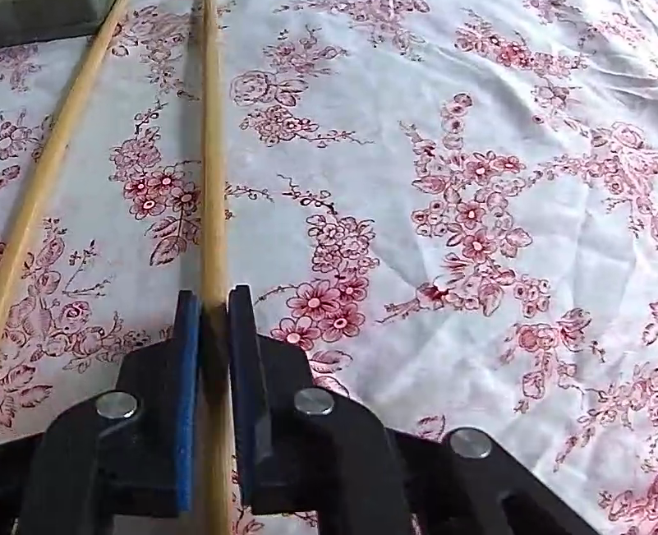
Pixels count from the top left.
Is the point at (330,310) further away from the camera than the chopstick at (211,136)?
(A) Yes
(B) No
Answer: B
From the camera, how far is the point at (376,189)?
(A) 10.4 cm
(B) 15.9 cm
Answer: B
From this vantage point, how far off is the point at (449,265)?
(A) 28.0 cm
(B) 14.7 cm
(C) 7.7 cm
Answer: B
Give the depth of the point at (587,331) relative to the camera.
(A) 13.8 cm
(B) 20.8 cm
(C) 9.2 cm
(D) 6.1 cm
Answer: A
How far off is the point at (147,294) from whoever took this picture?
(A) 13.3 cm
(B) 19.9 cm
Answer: A
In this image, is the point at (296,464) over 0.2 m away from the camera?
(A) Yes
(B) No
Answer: B
